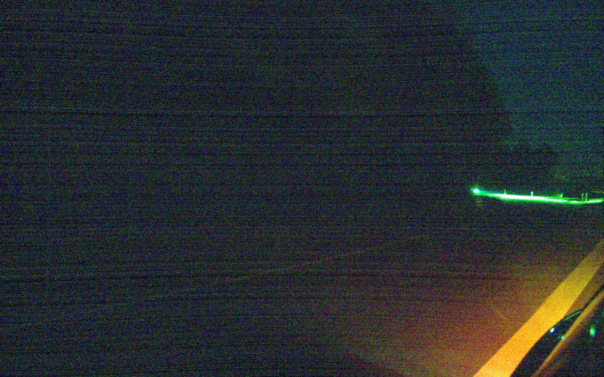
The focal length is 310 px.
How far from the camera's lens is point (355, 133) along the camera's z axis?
14264 millimetres

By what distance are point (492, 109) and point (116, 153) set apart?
29.5 meters

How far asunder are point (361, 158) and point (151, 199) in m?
9.23

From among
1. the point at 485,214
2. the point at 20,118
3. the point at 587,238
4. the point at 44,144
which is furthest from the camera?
the point at 485,214

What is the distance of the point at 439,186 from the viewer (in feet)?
71.8

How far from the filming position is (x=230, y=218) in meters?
9.16

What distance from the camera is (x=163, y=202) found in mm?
8188

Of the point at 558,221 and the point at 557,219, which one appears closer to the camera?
the point at 558,221

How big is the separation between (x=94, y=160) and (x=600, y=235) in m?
14.8

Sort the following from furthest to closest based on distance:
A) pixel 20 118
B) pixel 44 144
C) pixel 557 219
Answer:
pixel 557 219 > pixel 44 144 > pixel 20 118

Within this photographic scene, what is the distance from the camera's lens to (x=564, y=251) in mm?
7285

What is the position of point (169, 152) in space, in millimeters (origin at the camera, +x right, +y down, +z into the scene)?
(-3395, -829, 8274)

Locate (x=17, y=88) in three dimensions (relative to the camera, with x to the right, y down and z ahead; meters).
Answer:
(-5.68, -1.88, 6.32)

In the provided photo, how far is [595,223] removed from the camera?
13.6 meters

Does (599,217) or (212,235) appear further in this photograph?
(599,217)

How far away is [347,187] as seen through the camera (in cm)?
1309

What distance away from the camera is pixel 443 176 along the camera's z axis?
22.8 m

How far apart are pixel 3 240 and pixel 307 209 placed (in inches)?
336

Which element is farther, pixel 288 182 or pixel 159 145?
pixel 288 182

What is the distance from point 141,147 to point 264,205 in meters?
4.36

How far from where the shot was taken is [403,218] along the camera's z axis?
457 inches

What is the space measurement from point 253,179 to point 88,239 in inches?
221

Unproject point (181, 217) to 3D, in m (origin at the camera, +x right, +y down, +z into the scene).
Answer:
(-3.16, 0.84, 8.45)
